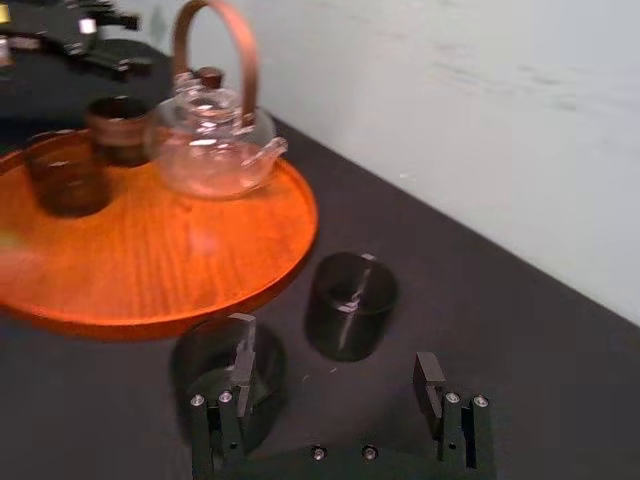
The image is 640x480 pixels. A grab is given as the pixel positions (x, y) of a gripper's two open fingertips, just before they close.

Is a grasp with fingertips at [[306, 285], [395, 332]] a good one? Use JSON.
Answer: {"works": true}

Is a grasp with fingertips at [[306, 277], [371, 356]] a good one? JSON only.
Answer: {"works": true}

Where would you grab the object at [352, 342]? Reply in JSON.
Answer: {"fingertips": [[297, 289], [402, 324]]}

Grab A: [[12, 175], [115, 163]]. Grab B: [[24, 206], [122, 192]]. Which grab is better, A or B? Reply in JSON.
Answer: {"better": "A", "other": "slips"}

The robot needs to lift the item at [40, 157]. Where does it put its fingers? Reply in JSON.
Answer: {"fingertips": [[14, 180], [116, 169]]}

